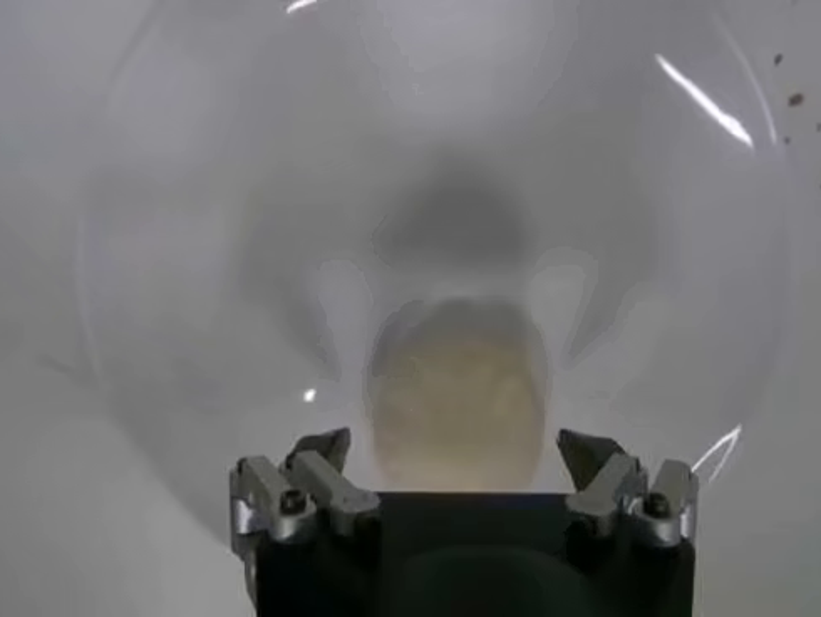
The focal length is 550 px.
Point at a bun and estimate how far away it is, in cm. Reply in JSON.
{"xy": [454, 403], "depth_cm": 26.6}
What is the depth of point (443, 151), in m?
0.254
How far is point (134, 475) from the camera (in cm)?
25.7
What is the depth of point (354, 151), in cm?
25.1
